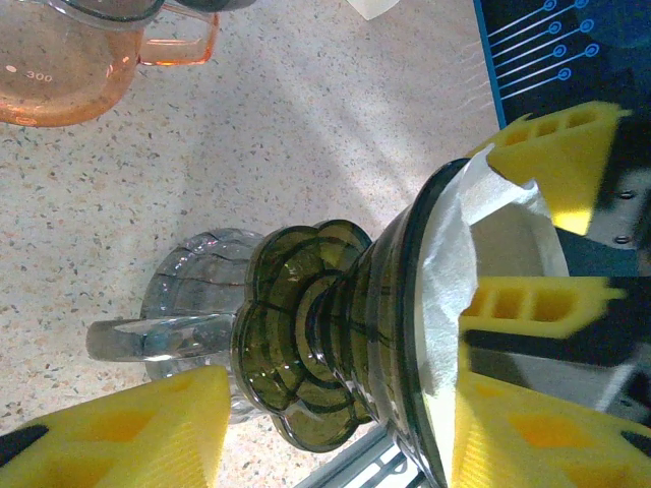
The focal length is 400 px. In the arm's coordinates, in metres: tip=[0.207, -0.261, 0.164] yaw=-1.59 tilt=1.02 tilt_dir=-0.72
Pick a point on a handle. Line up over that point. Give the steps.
Handle: at (168, 338)
Going straight down, the gripper lands at: (113, 361)
Error right in the picture ≈ -0.004 m
Error up in the picture ≈ 0.012 m
Picture right, in the arm's axes = (cos(yaw), sin(yaw)) = (cos(-1.59), sin(-1.59)) = (-0.019, -1.000)
Picture up, in the arm's axes = (-sin(yaw), cos(yaw)) = (1.000, -0.019)
Move = error right × picture right + error up × picture up = -0.004 × (-0.019, -1.000) + 0.012 × (1.000, -0.019) = (0.012, 0.004) m
Target = tip + move = (0.207, -0.261) + (0.012, 0.004) = (0.219, -0.257) m
Length of the move = √(0.012² + 0.004²) = 0.013 m
Already lined up (within 0.02 m)? 0.013 < 0.02, so yes
